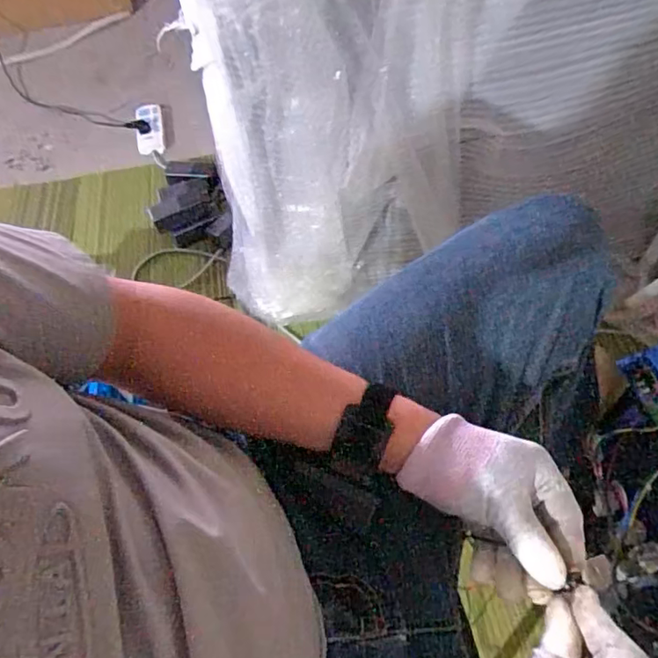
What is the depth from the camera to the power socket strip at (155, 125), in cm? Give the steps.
Edge pixels: (145, 104), (151, 154)
Real size across the line of sight ≈ 13.9 cm
Size in the image = √((151 - 145)² + (154 - 104)²) = 50 px
Focal length ≈ 540 px
Depth = focal length × real size / size in the image = 540 × 13.9 / 50 = 150.1 cm
